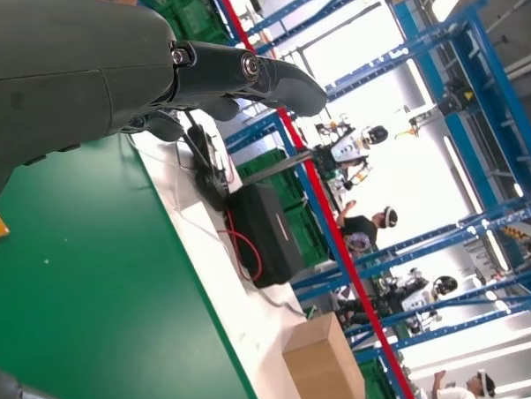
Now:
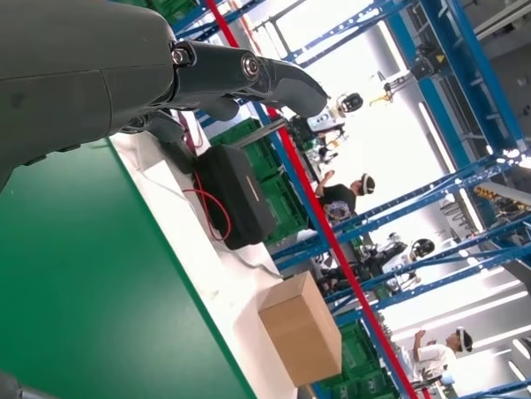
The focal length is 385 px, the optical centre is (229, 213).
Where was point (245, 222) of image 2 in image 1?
[275, 262]
